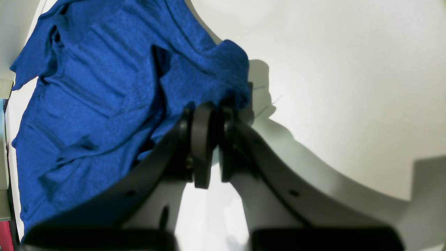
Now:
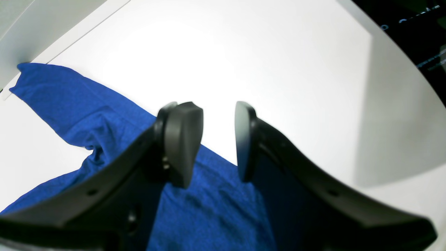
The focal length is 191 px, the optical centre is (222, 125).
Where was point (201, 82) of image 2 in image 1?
out of view
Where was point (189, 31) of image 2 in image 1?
out of view
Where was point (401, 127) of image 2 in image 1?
out of view
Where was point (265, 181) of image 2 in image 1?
on the gripper
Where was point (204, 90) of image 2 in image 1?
out of view
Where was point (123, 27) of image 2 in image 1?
out of view
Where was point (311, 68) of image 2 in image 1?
out of view
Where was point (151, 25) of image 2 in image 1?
out of view
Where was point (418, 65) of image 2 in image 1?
out of view
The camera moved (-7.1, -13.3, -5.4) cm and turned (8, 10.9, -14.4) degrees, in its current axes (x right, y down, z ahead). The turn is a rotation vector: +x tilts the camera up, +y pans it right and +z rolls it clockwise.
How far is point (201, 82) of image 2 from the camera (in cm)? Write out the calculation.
Match in image 1: out of view, so can't triangulate
Depth by eye ≈ 29.7 cm
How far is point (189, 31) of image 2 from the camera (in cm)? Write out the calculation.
Match in image 1: out of view, so can't triangulate
Depth by eye ≈ 34.2 cm
